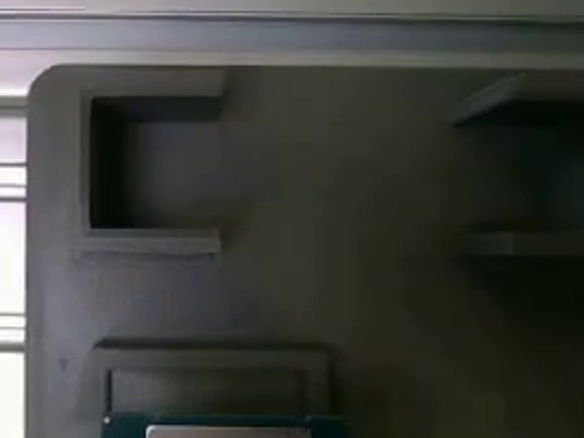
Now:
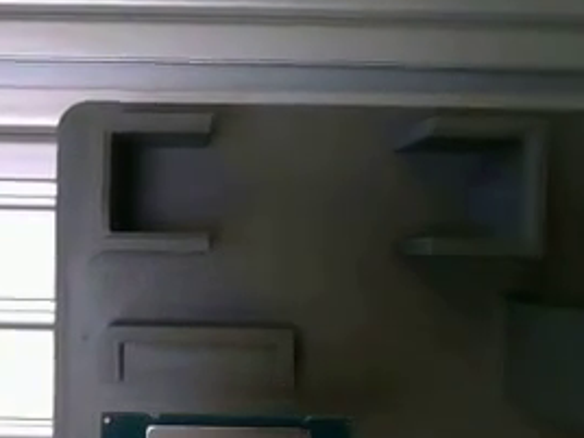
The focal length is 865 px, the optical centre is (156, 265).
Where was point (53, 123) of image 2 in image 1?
[23, 92]
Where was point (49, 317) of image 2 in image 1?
[18, 335]
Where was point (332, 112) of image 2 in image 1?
[374, 76]
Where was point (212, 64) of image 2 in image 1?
[223, 18]
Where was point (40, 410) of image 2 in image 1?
out of view
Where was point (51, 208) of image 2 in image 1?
[21, 199]
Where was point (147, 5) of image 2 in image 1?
out of view
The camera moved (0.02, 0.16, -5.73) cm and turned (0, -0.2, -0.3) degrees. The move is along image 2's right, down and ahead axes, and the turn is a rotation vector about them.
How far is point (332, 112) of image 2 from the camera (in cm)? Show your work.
In image 1: (374, 76)
Lens distortion: small
Without the rotation = (374, 76) rotated by (0, 0.2, 0.3) degrees = (378, 77)
Parallax in x = 378 - 332 = 46 px
Pixels from centre = 378 - 156 = 222 px
Depth = (focal length × move right - pixels from centre × move ahead) / parallax = (865 × 0.02 - 222 × (-5.73)) / 46 = (17.3 - (-1272.06)) / 46 = 1289.36 / 46 = 28.0 cm
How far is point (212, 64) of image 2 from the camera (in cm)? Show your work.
In image 1: (223, 18)
Lens distortion: small
Without the rotation = (223, 18) rotated by (0, 0.2, 0.3) degrees = (227, 18)
Parallax in y = 18 - 64 = -46 px
Pixels from centre = 18 - 265 = -247 px
Depth = (focal length × move down - pixels from centre × move ahead) / parallax = (865 × 0.16 - (-247) × (-5.73)) / (-46) = (138.4 - 1415.31) / (-46) = -1276.91 / (-46) = 27.8 cm
